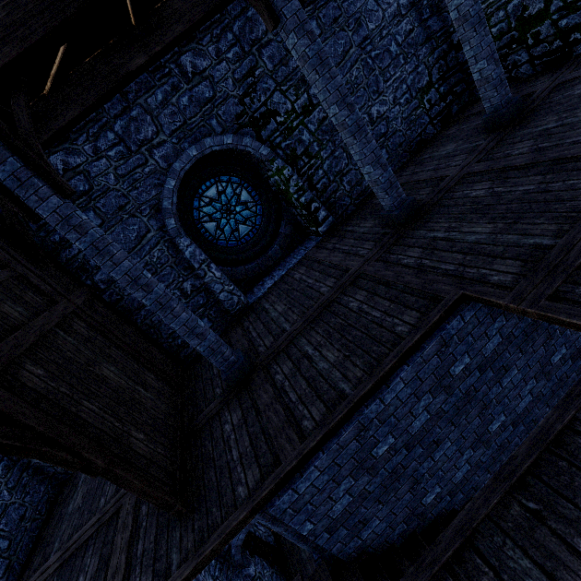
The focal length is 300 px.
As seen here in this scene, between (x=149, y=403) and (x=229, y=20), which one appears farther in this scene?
(x=229, y=20)

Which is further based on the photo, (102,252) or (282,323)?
(282,323)

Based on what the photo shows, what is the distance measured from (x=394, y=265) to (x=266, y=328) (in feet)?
10.1

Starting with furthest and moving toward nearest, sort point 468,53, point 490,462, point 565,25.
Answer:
point 565,25 → point 468,53 → point 490,462

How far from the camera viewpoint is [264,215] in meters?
9.06

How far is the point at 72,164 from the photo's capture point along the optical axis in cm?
627

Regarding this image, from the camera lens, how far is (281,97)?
24.2ft

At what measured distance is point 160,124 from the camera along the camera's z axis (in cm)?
664

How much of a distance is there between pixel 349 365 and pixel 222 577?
1016cm

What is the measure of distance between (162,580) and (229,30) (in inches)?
390

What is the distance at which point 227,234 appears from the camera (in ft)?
28.8

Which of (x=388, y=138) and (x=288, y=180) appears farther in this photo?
(x=388, y=138)

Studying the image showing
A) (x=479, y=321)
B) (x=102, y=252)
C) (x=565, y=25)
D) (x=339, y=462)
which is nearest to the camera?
(x=339, y=462)

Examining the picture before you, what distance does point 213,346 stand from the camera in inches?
210

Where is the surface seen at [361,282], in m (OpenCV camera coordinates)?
(1.34, -0.15, 5.61)

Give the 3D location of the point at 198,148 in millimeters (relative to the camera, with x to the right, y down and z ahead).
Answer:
(-2163, -3333, 6925)

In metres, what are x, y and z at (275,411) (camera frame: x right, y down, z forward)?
(-0.23, 1.82, 4.43)

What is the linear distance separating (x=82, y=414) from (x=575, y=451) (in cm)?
506

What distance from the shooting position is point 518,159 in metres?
5.24

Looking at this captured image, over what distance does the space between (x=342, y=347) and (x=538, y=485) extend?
2.69 meters

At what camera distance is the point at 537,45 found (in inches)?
284

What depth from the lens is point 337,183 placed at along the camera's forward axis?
838 cm

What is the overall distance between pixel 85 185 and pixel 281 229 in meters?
4.99
